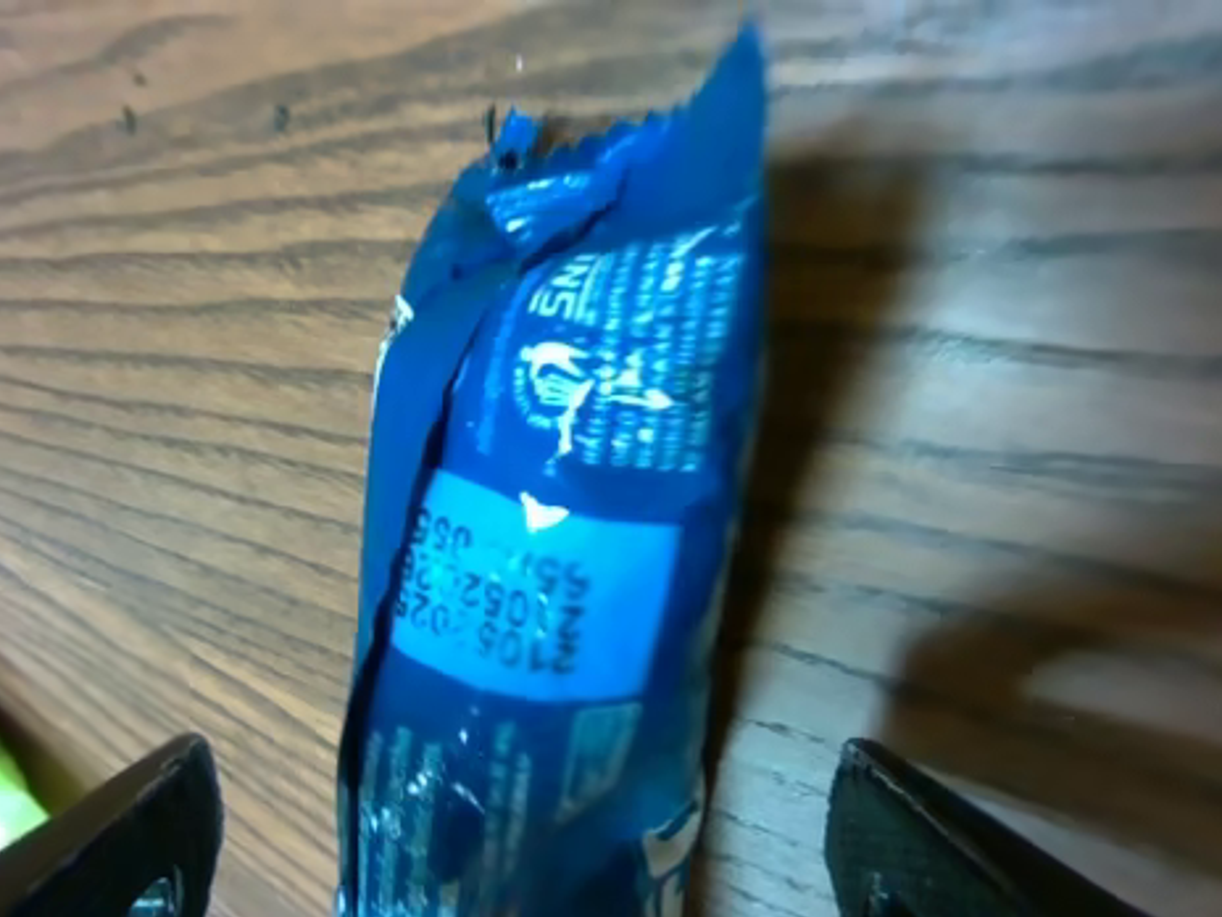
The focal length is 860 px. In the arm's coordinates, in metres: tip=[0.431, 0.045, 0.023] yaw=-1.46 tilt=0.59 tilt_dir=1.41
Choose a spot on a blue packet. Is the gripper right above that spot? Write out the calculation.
Blue packet: at (554, 528)
Where the gripper would land: (516, 783)
Gap right in the picture ≈ 0.011 m
Gap up in the picture ≈ 0.036 m
Picture right, in the arm's axes = (cos(yaw), sin(yaw)) = (cos(-1.46), sin(-1.46)) = (0.111, -0.994)
Picture up, in the arm's axes = (-sin(yaw), cos(yaw)) = (0.994, 0.111)
Move = gap right × picture right + gap up × picture up = 0.011 × (0.111, -0.994) + 0.036 × (0.994, 0.111) = (0.037, -0.007) m
Goal = tip + move = (0.431, 0.045) + (0.037, -0.007) = (0.468, 0.038) m
Distance to move = √(0.037² + (-0.007)²) = 0.038 m
Lined up (within 0.02 m)? 0.038 ≥ 0.02, so no
